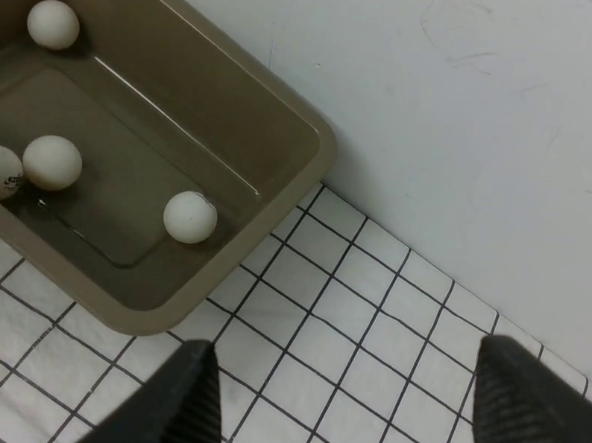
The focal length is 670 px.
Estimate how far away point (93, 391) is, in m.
0.449
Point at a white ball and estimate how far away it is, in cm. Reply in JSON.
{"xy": [188, 212], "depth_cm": 49.7}
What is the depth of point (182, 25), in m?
0.522
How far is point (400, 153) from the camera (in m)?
0.535
